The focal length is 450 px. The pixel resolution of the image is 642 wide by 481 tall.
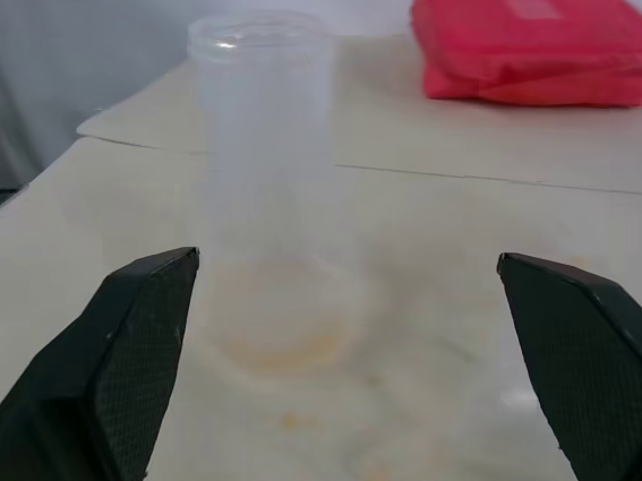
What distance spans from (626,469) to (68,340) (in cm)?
8.0

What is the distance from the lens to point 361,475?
0.165 m

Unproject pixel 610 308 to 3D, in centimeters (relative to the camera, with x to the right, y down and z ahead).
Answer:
(4.4, 1.0, 6.8)

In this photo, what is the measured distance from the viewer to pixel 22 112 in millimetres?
950

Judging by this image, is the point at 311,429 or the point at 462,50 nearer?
the point at 311,429

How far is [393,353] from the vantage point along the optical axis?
0.212 meters

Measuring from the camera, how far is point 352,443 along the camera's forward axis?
176mm

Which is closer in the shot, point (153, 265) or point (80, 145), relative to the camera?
point (153, 265)

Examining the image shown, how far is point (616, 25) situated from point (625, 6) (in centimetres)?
6.1

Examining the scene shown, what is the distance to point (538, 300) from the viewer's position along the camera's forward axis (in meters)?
0.086

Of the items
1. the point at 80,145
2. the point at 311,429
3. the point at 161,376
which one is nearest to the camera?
the point at 161,376

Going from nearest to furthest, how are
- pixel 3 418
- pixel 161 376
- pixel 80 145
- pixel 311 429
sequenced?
pixel 3 418 → pixel 161 376 → pixel 311 429 → pixel 80 145

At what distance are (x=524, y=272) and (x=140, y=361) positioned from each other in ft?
0.246

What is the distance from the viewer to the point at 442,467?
0.541ft

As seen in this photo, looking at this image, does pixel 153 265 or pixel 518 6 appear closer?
pixel 153 265

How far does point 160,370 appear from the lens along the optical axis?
7.6 centimetres

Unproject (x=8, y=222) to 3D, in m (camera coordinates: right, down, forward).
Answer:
(-0.216, -0.013, 0.304)

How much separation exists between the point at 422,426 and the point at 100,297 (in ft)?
0.494

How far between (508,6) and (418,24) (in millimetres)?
102

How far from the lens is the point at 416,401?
0.191m

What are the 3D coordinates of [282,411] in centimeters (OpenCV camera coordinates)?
(-1.6, 7.2, 18.7)

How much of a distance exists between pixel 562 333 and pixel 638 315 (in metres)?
0.013

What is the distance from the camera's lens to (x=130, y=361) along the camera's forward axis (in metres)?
0.065
